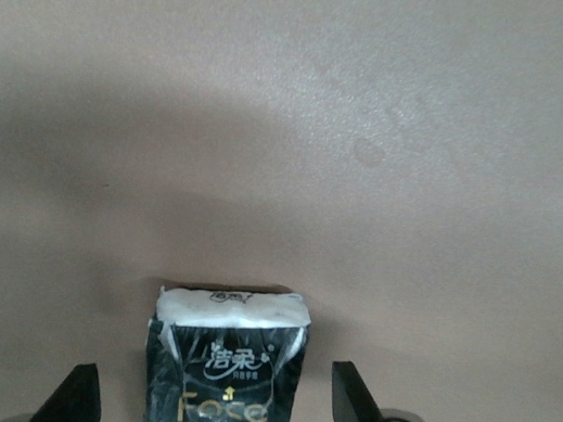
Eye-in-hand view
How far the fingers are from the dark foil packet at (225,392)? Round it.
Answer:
Looks like 3 cm.
